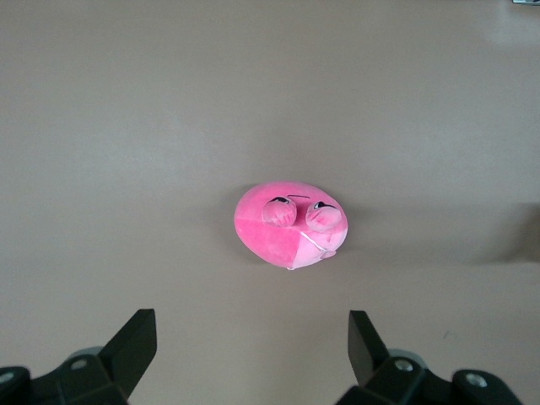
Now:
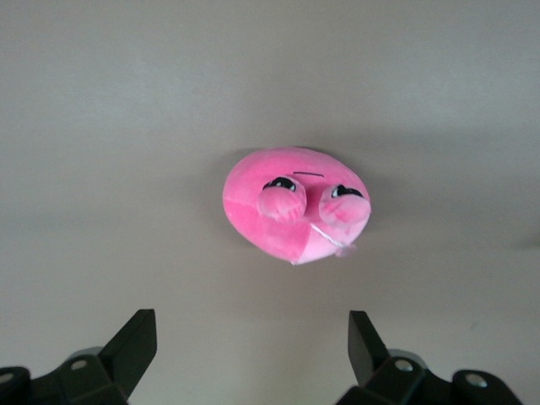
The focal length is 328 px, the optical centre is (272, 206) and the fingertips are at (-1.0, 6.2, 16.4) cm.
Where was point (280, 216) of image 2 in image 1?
[278, 220]
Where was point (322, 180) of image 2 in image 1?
[308, 200]
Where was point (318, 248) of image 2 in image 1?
[307, 252]
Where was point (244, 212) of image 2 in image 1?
[251, 226]
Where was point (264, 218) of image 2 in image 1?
[266, 225]
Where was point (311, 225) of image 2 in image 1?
[301, 233]
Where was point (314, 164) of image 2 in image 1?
[302, 190]
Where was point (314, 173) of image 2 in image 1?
[302, 195]
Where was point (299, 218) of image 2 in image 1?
[291, 223]
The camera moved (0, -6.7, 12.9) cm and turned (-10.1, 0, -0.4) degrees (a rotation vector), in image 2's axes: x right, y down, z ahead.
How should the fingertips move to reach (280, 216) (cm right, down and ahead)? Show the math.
Same point in image 1: (278, 220)
Lens distortion: small
Without the rotation = (278, 220) rotated by (10.1, 0, 0.4) degrees = (278, 162)
Shift in y = 162 - 216 = -54 px
Pixels from centre = 162 - 206 = -44 px
Depth = (focal length * move down - pixels from centre * move ahead) / shift = (328 * (-6.7) - (-44) * 12.9) / (-54) = (-2197.6 - (-567.6)) / (-54) = -1630 / (-54) = 30.2 cm
Right of the camera = (x - centre x) * depth / focal length = (280 - 272) * 30.2 / 328 = 0.7 cm
Down from the camera = (y - centre y) * depth / focal length = (216 - 206) * 30.2 / 328 = 0.9 cm
Offset = (right, down, depth) - fingertips = (0.7, 0.9, 30.2) - (-1.0, 6.2, 16.4) = (1.7, -5.3, 13.8) cm
If I closed now, would that point be between the fingertips? no
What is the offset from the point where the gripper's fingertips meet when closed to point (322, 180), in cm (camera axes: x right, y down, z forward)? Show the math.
Same point in image 1: (308, 200)
Lens distortion: small
Without the rotation = (308, 200) rotated by (10.1, 0, 0.4) degrees = (309, 142)
Shift in y = 142 - 180 = -38 px
Pixels from centre = 142 - 206 = -64 px
Depth = (focal length * move down - pixels from centre * move ahead) / shift = (328 * (-6.7) - (-64) * 12.9) / (-38) = (-2197.6 - (-825.6)) / (-38) = -1372 / (-38) = 36.1 cm
Right of the camera = (x - centre x) * depth / focal length = (322 - 272) * 36.1 / 328 = 5.5 cm
Down from the camera = (y - centre y) * depth / focal length = (180 - 206) * 36.1 / 328 = -2.9 cm
Offset = (right, down, depth) - fingertips = (5.5, -2.9, 36.1) - (-1.0, 6.2, 16.4) = (6.5, -9.1, 19.7) cm
If I closed now, would that point be between the fingertips? no
